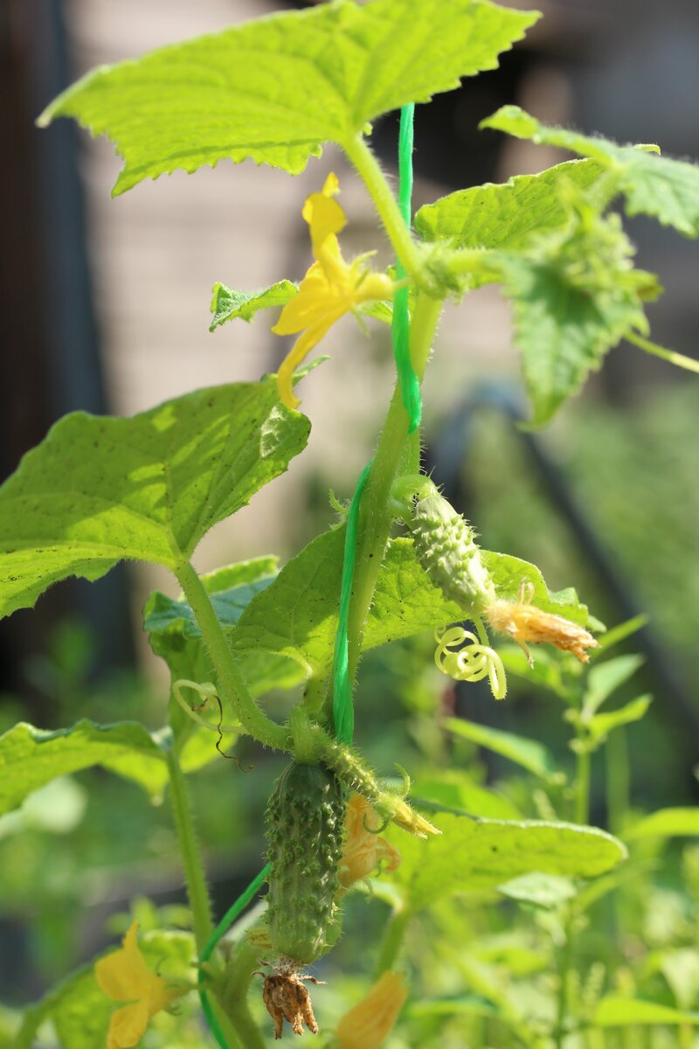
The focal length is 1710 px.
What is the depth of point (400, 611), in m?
0.417
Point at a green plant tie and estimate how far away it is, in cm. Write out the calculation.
Position in the image: (411, 408)
Endpoints: (337, 739), (411, 104)
Size in the image = sqrt((411 - 337)^2 + (739 - 104)^2) = 639 px
Real size: about 14.7 cm
Depth = focal length * real size / size in the image = 1710 * 14.7 / 639 = 39.3 cm
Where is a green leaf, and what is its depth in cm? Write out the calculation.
Position in the image: (391, 609)
Endpoints: (240, 619), (573, 591)
Size in the image = sqrt((573 - 240)^2 + (619 - 591)^2) = 334 px
Real size: about 8.0 cm
Depth = focal length * real size / size in the image = 1710 * 8.0 / 334 = 41.0 cm
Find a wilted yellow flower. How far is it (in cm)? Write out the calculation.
Position in the image: (324, 287)
Endpoints: (293, 406), (335, 175)
Size in the image = sqrt((335 - 293)^2 + (406 - 175)^2) = 235 px
Real size: about 5.2 cm
Depth = focal length * real size / size in the image = 1710 * 5.2 / 235 = 37.8 cm
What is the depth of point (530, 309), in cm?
32.6
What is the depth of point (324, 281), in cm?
38.0
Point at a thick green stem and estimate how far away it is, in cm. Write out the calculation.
Position in the image: (383, 482)
Endpoints: (351, 677), (426, 297)
Size in the image = sqrt((426 - 351)^2 + (677 - 297)^2) = 387 px
Real size: about 9.0 cm
Depth = focal length * real size / size in the image = 1710 * 9.0 / 387 = 39.8 cm
